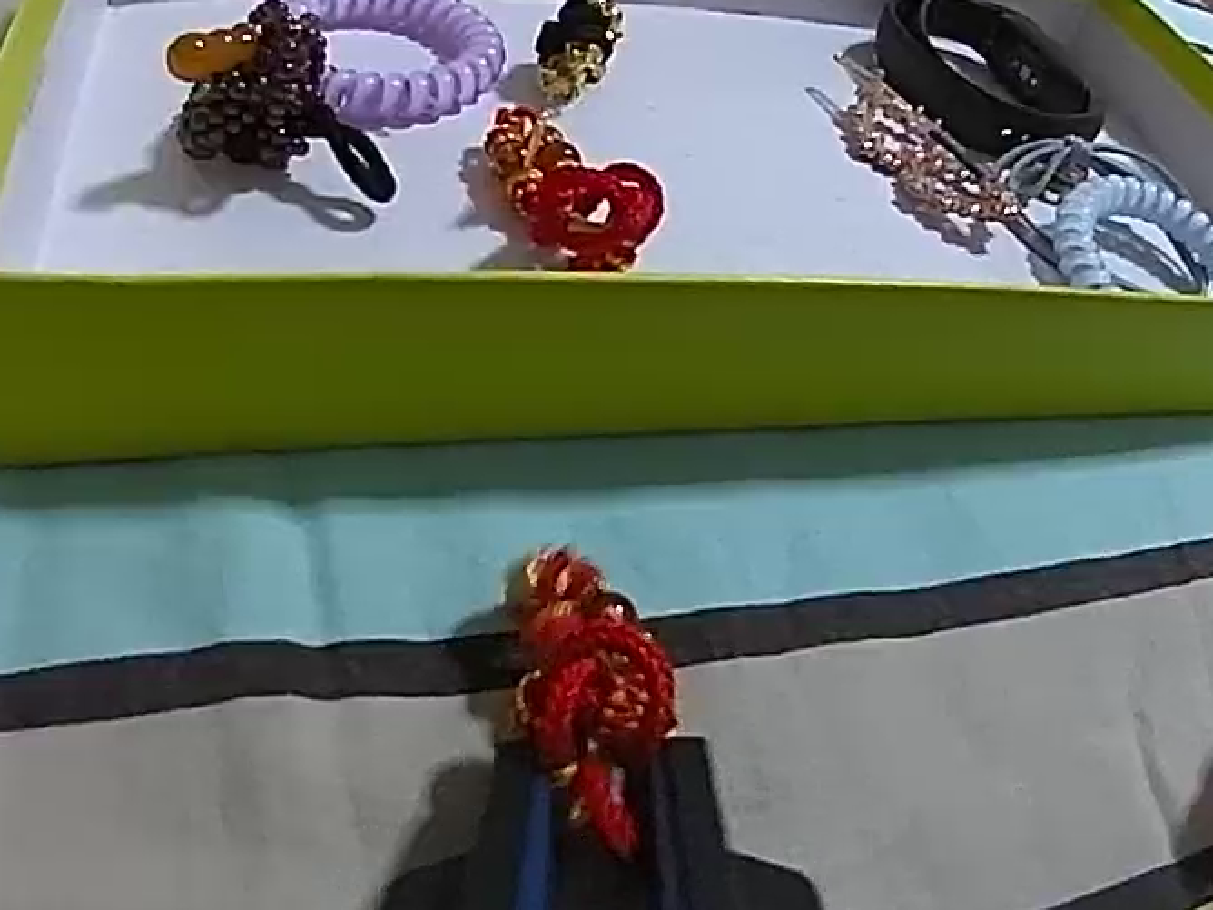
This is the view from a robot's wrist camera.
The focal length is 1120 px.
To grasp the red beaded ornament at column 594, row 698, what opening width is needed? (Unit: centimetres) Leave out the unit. 1.8
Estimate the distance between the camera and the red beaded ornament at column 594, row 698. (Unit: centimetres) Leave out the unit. 12.6
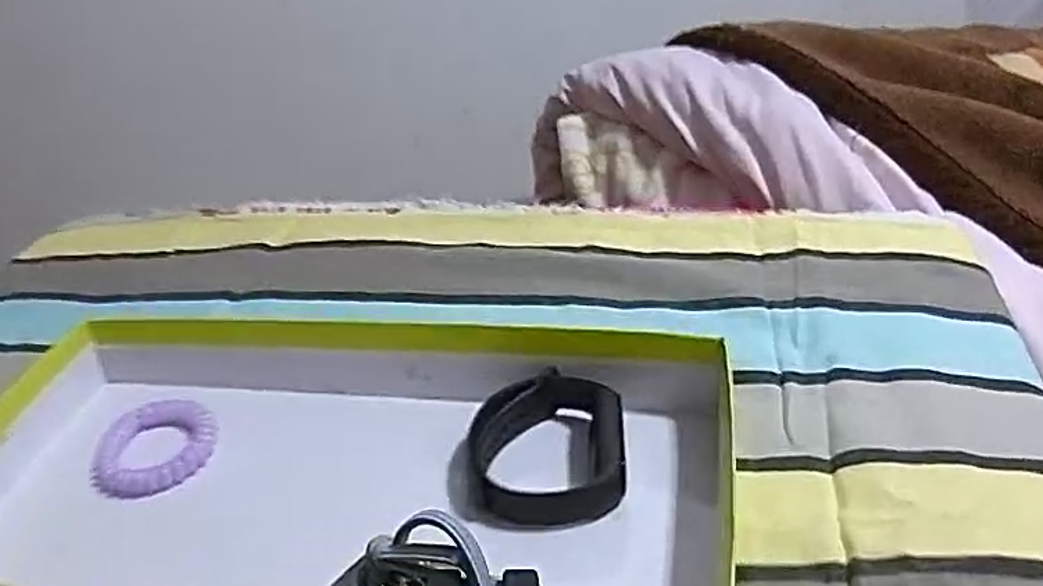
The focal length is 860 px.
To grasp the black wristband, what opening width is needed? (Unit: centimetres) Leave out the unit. 5.2
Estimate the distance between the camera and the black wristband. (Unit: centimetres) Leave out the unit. 30.8
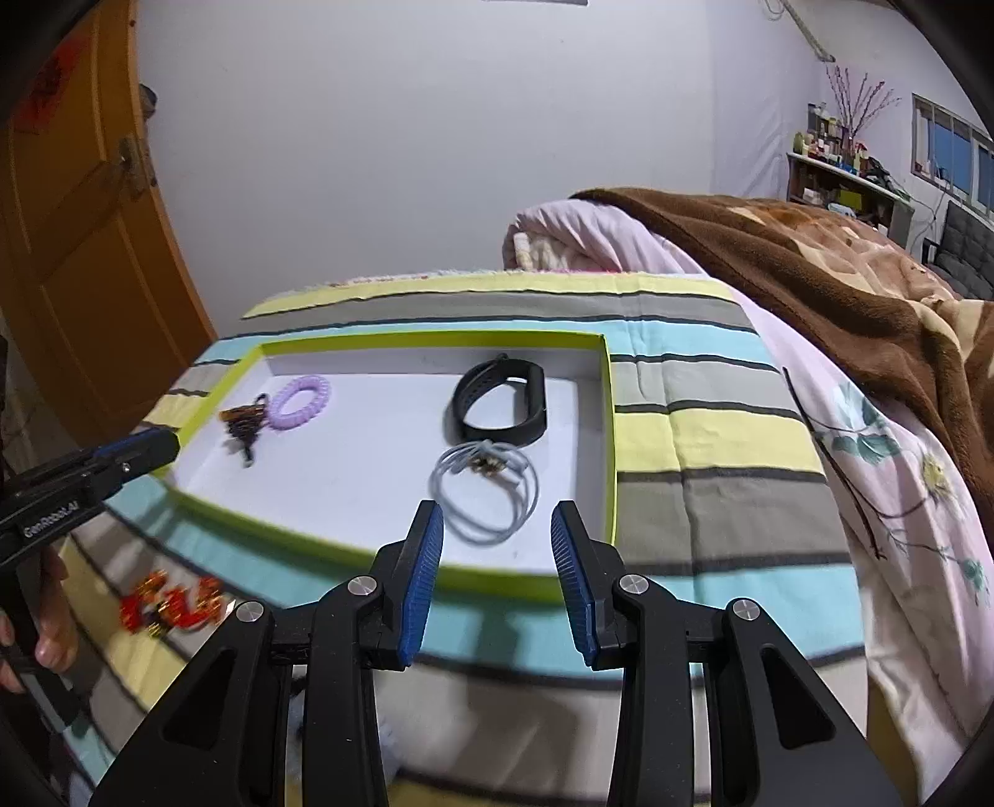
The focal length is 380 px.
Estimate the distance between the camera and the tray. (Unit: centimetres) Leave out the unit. 19.9
